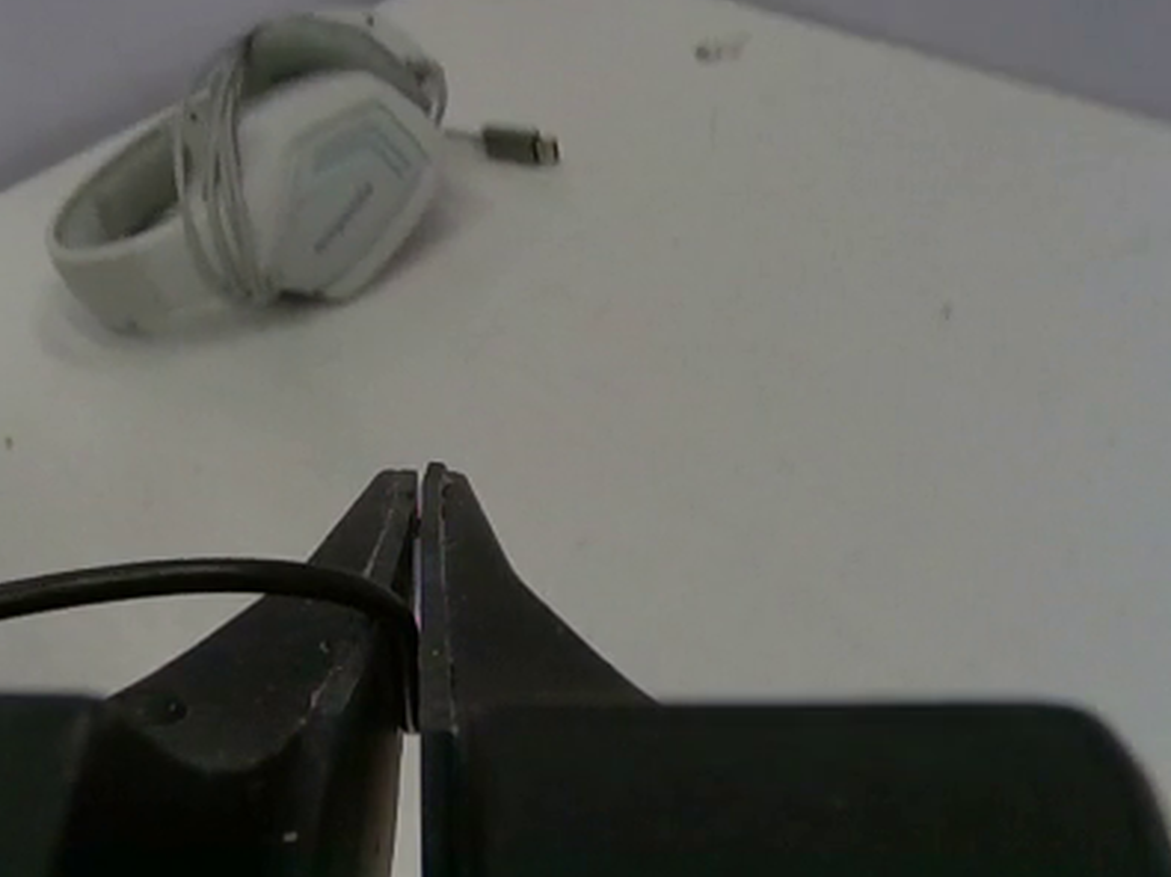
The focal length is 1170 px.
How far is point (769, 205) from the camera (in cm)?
54.1
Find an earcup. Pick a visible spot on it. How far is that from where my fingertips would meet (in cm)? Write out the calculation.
Where the fingertips would meet: pixel (420, 502), depth ≈ 14.9 cm
Earcup: pixel (339, 149), depth ≈ 51.2 cm
Forward = object depth − fingertip depth = 51.2 − 14.9 = 36.3 cm
Right of the fingertips ≈ -5.1 cm
Down from the fingertips ≈ -11.5 cm
Total distance = √(forward² + right² + down²) = √(36.3² + (-5.1)² + (-11.5)²) = 38.4 cm
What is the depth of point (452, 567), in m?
0.106
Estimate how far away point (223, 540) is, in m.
0.450
